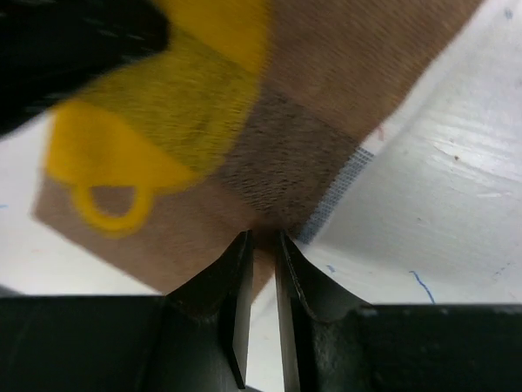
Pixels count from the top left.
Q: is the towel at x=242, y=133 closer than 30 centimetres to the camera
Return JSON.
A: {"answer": true}
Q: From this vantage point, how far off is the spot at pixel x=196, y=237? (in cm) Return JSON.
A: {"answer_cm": 17.4}
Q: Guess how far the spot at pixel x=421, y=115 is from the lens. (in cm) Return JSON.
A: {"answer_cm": 12.2}
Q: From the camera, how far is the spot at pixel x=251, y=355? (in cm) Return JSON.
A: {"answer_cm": 22.1}
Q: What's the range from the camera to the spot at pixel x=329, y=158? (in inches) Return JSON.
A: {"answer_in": 5.4}
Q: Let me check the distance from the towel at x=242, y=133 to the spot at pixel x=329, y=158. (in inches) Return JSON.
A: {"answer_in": 1.4}
